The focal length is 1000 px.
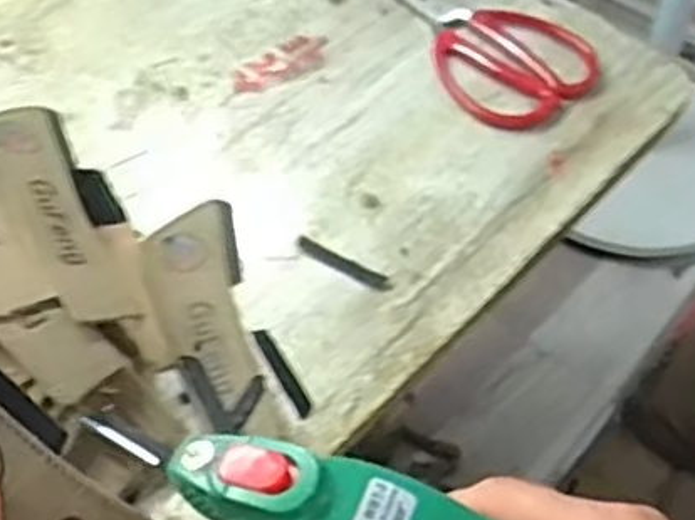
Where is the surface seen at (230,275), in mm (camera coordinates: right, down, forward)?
(-63, 9, 541)

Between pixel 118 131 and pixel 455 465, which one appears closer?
pixel 118 131

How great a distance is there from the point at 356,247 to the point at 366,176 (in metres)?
0.055

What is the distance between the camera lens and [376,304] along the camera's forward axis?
53.4cm

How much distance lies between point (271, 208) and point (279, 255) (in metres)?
0.036

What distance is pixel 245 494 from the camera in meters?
0.297

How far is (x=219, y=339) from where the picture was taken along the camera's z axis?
0.514 m

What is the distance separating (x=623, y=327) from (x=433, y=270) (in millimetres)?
673

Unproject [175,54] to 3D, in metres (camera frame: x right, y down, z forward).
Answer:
(-0.113, -0.135, 0.665)

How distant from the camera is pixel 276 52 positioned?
664 millimetres

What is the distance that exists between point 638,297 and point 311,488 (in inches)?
37.63

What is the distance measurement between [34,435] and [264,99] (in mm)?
363

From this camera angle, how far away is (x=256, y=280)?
540mm

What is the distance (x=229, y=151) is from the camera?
0.609 metres

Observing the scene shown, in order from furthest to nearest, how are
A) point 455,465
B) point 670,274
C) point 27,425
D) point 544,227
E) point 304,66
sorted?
1. point 670,274
2. point 455,465
3. point 304,66
4. point 544,227
5. point 27,425

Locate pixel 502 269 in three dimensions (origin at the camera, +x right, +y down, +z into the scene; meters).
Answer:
(0.086, 0.005, 0.552)

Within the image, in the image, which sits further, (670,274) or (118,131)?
(670,274)

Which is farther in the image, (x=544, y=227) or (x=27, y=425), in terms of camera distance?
(x=544, y=227)

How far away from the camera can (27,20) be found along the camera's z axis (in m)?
0.681

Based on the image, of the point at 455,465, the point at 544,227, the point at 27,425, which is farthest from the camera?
the point at 455,465

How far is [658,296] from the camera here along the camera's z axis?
117.9cm

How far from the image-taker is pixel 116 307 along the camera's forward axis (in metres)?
0.475

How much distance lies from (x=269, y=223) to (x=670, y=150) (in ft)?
2.949
